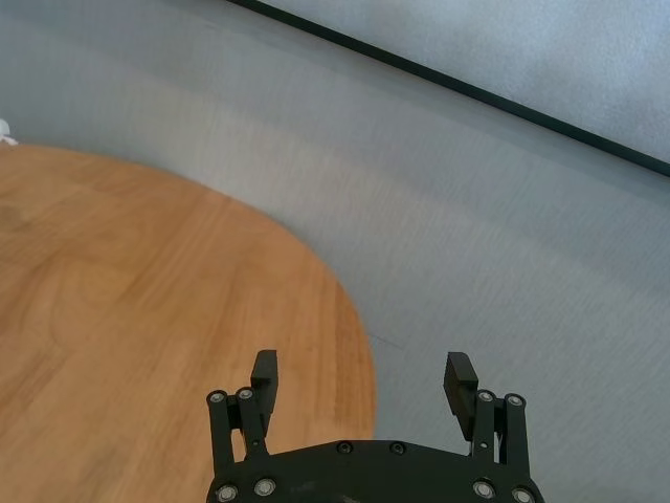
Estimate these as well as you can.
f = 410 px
Please tell me the depth of the surface at 19,357 as seen from the camera. Use a full sentence. -> The distance from the camera to the surface at 19,357 is 10.9in.
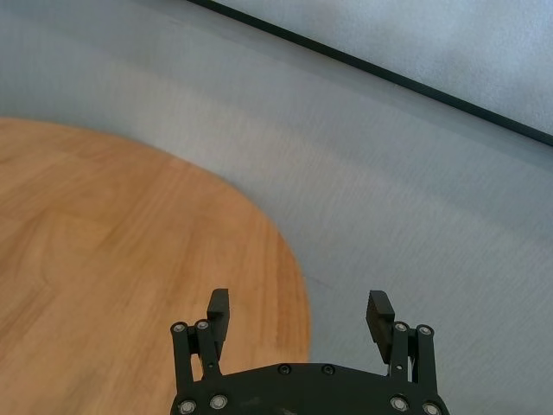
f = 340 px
Please tell me the depth of the surface at 194,167 as seen from the camera. Use a full sentence. -> The distance from the camera to the surface at 194,167 is 23.2in.
